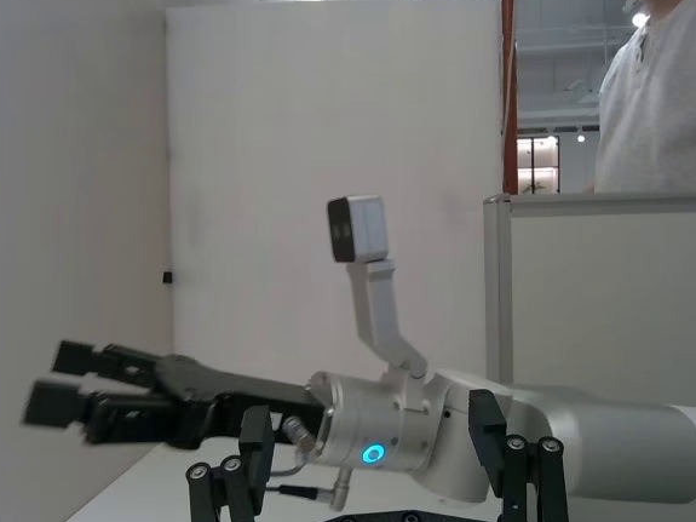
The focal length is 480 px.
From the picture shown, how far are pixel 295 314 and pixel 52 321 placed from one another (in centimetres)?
34.8

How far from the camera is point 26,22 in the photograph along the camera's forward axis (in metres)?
0.469

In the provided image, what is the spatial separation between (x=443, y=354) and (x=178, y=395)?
1.929 feet

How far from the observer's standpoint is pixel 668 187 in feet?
2.233

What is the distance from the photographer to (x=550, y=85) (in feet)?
11.410

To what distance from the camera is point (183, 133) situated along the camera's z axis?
29.50 inches

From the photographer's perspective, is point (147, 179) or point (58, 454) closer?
point (58, 454)

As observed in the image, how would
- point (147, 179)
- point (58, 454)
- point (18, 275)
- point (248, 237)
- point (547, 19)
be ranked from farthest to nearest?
point (547, 19), point (248, 237), point (147, 179), point (58, 454), point (18, 275)

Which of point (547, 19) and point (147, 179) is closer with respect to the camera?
point (147, 179)

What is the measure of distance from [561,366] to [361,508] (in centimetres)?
32.7

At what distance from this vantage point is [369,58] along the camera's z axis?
731mm

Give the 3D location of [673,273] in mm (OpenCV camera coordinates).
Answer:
(444, 16, 640)

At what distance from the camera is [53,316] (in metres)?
0.518

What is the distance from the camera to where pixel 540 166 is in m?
3.550

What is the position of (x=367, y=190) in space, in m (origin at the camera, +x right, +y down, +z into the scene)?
(0.031, -0.110, 0.748)

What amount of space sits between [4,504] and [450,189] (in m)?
0.662

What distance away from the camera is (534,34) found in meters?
3.448

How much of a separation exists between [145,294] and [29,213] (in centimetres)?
24.4

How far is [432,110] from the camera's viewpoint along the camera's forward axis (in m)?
0.735

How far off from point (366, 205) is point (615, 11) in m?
3.998

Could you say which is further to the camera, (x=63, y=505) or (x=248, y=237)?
(x=248, y=237)

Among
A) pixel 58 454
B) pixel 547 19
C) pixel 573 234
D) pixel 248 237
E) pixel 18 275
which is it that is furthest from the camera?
pixel 547 19

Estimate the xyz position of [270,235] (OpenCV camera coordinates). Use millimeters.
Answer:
(-123, -41, 760)
